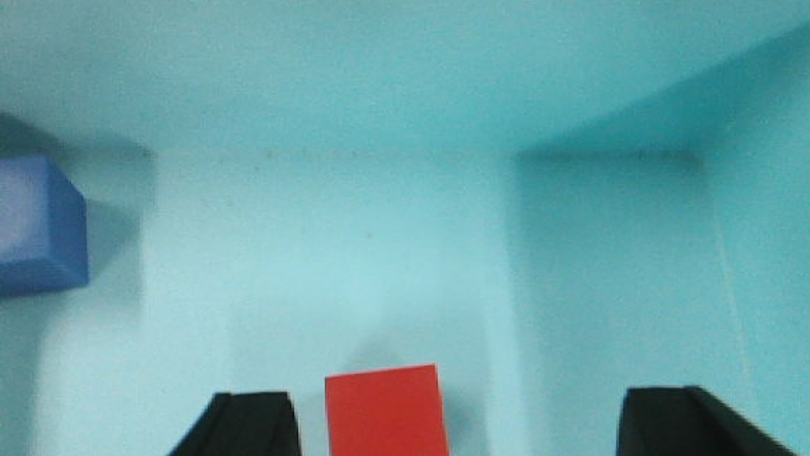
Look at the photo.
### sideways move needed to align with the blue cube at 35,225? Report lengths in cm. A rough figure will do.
Left: 13 centimetres

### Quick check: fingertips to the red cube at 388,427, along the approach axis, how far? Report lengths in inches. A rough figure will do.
3 inches

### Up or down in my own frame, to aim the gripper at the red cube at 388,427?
Down

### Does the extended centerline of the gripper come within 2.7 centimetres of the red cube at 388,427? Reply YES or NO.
NO

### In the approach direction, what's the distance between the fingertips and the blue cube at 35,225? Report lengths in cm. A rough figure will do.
11 centimetres

